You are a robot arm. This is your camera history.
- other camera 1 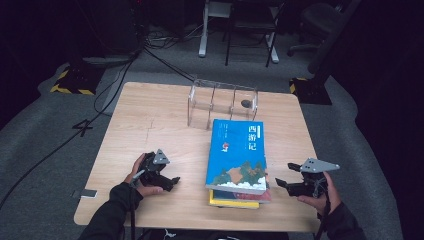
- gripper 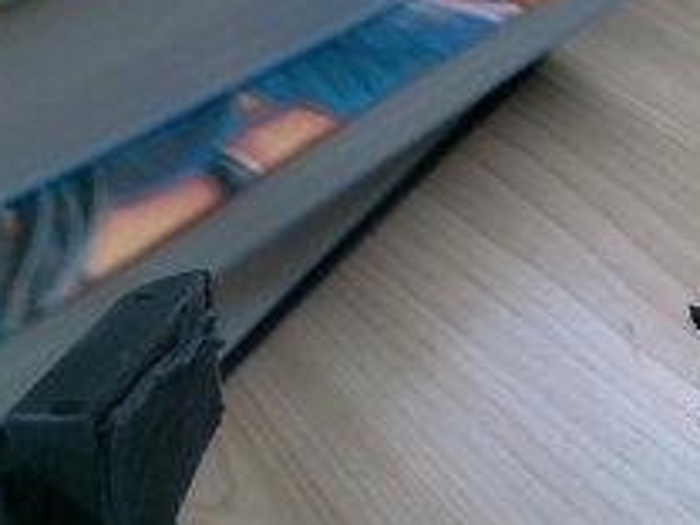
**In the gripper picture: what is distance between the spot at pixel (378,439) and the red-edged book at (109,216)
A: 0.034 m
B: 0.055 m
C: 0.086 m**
C: 0.086 m

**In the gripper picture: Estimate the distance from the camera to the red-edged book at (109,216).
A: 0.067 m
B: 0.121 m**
B: 0.121 m

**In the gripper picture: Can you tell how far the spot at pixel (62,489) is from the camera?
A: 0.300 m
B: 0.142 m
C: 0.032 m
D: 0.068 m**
D: 0.068 m

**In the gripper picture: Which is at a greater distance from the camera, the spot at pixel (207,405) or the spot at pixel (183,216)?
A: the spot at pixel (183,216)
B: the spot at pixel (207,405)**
A: the spot at pixel (183,216)

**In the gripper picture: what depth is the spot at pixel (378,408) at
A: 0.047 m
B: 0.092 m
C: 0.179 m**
C: 0.179 m

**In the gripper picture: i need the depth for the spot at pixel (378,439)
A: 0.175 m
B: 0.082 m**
A: 0.175 m

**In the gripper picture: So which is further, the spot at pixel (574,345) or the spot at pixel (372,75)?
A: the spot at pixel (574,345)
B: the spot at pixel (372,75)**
A: the spot at pixel (574,345)

